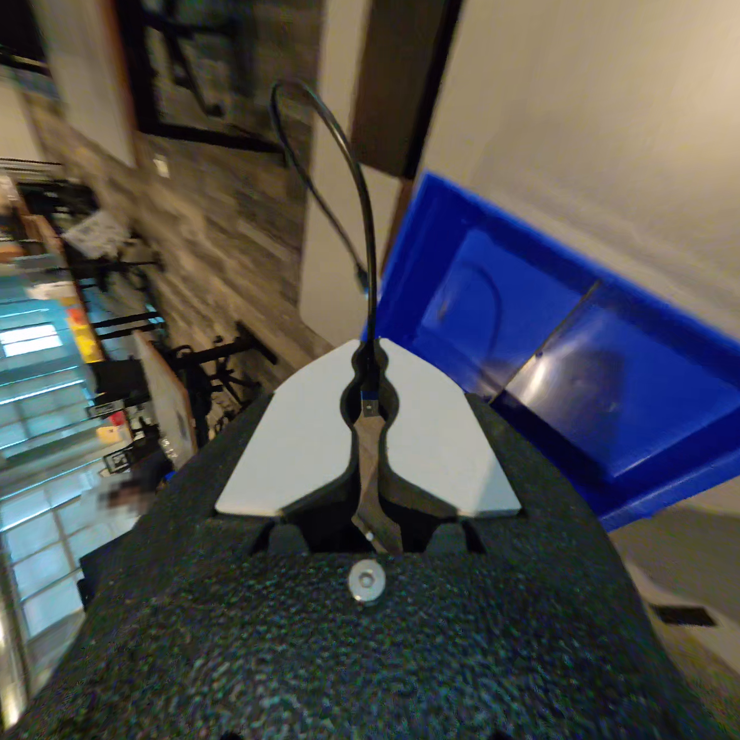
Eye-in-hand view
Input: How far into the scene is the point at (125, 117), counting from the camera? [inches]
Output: 40.6 inches.
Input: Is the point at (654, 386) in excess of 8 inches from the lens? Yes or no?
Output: Yes.
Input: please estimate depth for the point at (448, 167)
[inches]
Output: 12.5 inches.
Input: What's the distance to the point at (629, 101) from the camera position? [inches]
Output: 8.7 inches.
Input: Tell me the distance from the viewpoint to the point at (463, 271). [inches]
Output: 13.6 inches.
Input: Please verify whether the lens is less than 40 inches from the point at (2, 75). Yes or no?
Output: No.
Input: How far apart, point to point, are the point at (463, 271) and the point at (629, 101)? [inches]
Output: 6.7 inches.
